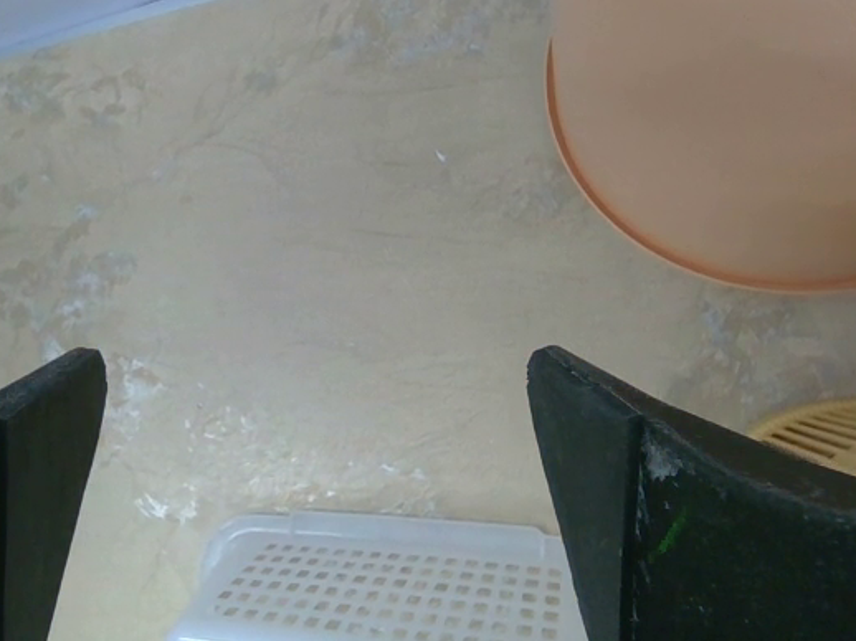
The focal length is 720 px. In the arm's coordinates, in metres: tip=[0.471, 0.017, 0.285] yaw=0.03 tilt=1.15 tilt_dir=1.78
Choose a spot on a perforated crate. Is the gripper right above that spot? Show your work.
Perforated crate: at (336, 592)
Going straight down, the gripper lands at: (496, 411)
Gap right in the image ≈ -0.076 m
Gap up in the image ≈ -0.091 m
Image right, in the arm's axes = (cos(yaw), sin(yaw)) = (cos(0.03), sin(0.03)) = (1.000, 0.030)
Image up, in the arm's axes = (-sin(yaw), cos(yaw)) = (-0.030, 1.000)
Move = gap right × image right + gap up × image up = -0.076 × (1.000, 0.030) + (-0.091) × (-0.030, 1.000) = (-0.073, -0.093) m
Goal = tip + move = (0.471, 0.017) + (-0.073, -0.093) = (0.398, -0.076) m
Distance to move = √((-0.073)² + (-0.093)²) = 0.118 m
Lined up (within 0.02 m)? 0.118 ≥ 0.02, so no
